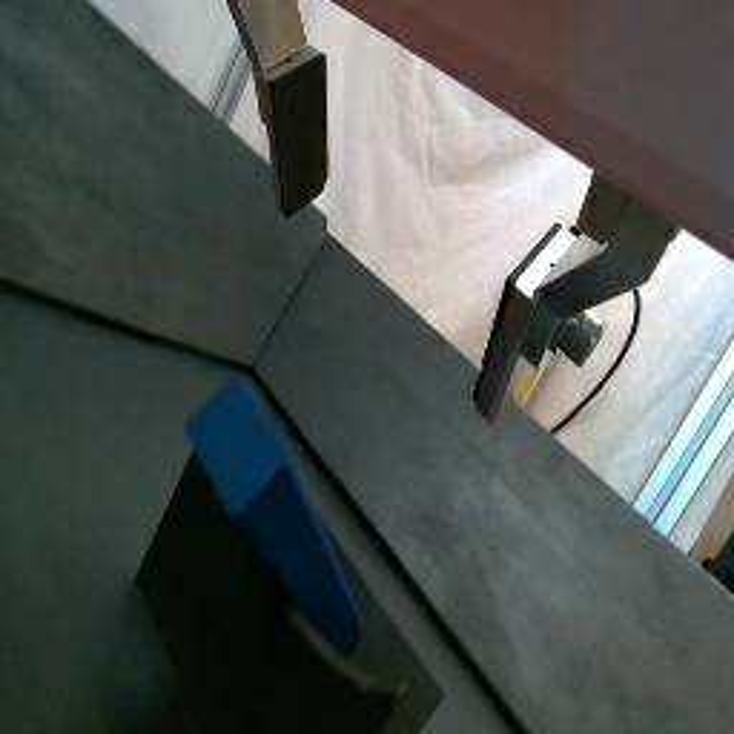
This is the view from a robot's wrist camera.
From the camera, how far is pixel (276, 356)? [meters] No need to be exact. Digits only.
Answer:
0.52
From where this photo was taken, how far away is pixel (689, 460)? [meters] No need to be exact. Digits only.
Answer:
0.46
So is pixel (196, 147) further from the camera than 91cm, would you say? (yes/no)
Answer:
no
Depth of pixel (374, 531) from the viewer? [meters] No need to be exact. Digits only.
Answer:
0.40
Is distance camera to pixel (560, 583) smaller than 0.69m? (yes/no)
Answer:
yes
